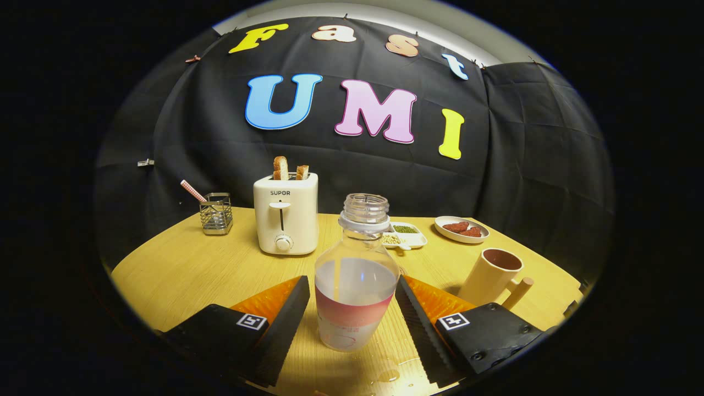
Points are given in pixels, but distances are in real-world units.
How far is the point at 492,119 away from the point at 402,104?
773mm

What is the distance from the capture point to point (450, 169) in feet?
2.716

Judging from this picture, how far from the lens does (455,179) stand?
0.858 m

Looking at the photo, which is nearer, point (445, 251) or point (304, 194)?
point (304, 194)

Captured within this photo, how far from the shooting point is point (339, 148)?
0.643 m

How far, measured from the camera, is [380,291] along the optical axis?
106mm

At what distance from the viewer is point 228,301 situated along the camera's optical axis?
173 mm

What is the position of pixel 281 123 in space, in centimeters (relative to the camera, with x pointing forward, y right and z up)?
(55.9, -27.8, 34.6)

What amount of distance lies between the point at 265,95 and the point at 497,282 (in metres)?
0.888

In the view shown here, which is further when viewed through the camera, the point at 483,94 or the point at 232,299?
the point at 483,94

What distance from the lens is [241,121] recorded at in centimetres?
50.8

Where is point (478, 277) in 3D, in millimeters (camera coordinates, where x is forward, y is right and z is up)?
(191, 170, -116)

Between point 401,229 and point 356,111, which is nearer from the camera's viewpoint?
point 401,229

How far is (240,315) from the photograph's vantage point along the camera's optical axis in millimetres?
61

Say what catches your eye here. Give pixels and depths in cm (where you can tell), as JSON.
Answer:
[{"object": "cup", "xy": [492, 275], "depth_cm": 17.1}, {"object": "cream toaster", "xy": [286, 220], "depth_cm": 30.0}, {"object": "wire holder", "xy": [216, 214]}, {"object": "oval plate", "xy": [461, 229], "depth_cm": 52.6}, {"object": "bottle", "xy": [356, 280], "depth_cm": 10.4}, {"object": "wooden table", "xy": [181, 269]}]

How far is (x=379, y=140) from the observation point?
676mm

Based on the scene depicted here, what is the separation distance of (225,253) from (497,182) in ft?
4.352

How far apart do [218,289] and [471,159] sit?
1211 mm
